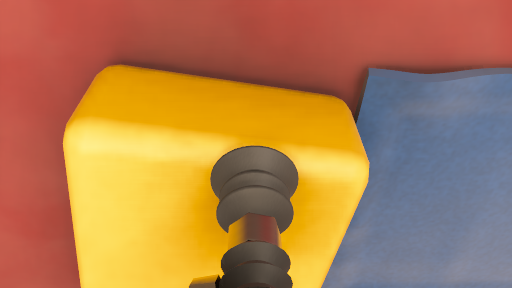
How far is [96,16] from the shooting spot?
0.136m

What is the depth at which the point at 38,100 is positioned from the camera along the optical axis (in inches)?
6.09

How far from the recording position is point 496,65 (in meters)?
0.149

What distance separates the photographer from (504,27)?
140 mm

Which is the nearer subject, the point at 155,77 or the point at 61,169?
the point at 155,77

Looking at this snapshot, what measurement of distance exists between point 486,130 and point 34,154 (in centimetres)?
17.8

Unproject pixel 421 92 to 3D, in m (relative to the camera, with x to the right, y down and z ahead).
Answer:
(0.057, -0.018, 0.145)

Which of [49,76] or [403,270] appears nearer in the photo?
[49,76]

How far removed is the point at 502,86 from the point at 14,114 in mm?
178

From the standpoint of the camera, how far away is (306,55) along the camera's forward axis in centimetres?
14.5

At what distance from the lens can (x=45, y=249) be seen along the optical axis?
20.5cm

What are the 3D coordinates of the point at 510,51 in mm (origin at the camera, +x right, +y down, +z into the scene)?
(88, -32, 146)

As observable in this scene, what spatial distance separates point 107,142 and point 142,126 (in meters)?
0.010

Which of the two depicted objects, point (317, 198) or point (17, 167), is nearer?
point (317, 198)

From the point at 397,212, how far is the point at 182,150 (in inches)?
4.48

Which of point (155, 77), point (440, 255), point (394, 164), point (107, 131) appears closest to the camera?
point (107, 131)

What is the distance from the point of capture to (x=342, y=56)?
14.6cm

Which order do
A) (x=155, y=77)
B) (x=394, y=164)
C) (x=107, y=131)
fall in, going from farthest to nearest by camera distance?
(x=394, y=164), (x=155, y=77), (x=107, y=131)

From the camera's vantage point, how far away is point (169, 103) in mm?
126

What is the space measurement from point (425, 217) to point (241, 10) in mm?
123

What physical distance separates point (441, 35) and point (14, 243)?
0.676 ft

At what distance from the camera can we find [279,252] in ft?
0.306

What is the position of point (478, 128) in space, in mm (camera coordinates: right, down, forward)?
(85, -6, 160)
